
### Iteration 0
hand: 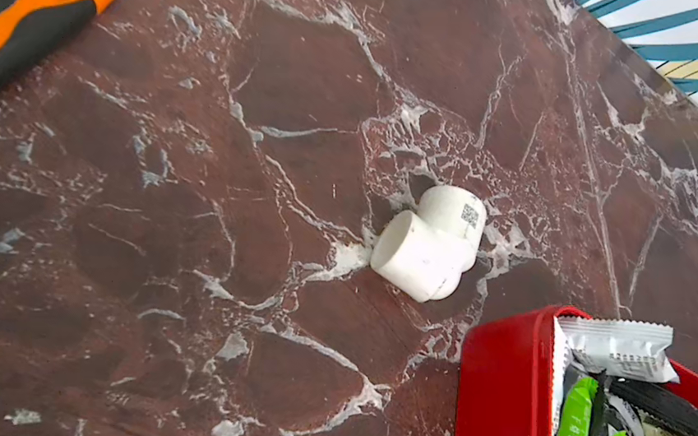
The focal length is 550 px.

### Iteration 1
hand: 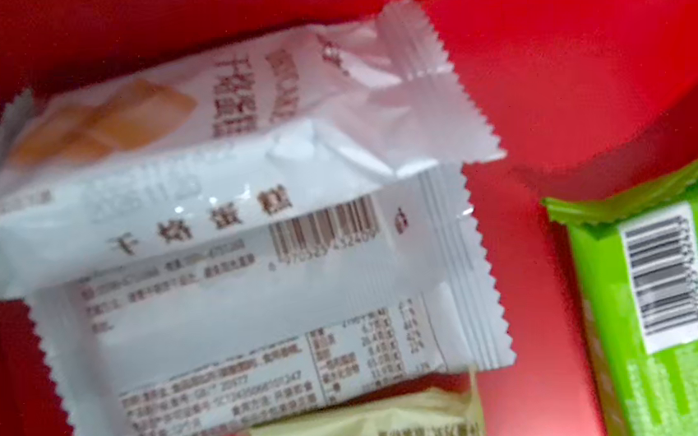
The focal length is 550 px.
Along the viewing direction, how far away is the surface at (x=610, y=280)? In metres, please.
Maybe 0.110 m.
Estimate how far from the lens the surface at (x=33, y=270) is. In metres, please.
Close to 0.088 m.
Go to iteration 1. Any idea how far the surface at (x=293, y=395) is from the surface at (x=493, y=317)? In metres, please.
It comes to 0.043 m.
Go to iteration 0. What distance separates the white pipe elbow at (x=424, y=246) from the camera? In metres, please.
0.268 m or so.
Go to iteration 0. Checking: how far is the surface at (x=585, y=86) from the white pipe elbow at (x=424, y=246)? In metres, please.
My estimate is 0.299 m.
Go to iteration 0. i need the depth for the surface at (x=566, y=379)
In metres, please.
I'd say 0.291 m.
